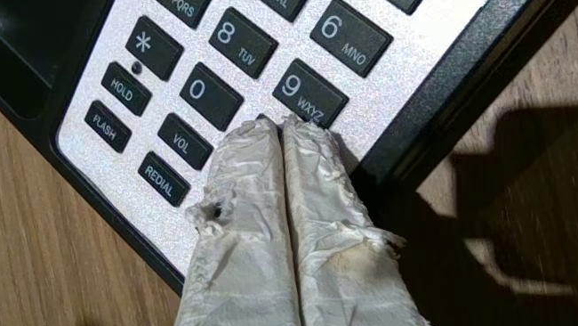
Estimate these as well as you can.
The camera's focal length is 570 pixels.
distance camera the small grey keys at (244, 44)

approx. 13.2 cm

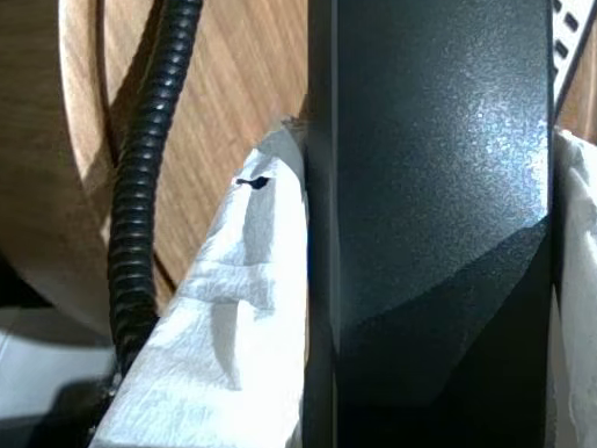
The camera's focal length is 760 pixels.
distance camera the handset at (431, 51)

approx. 9.2 cm

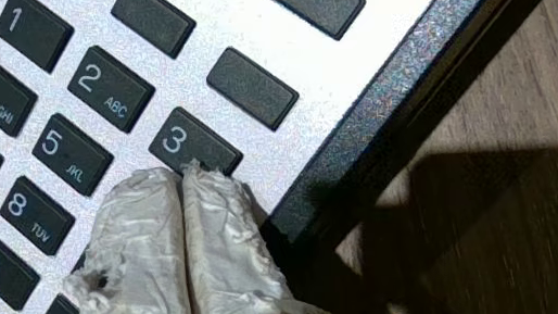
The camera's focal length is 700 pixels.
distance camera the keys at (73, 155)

approx. 14.0 cm

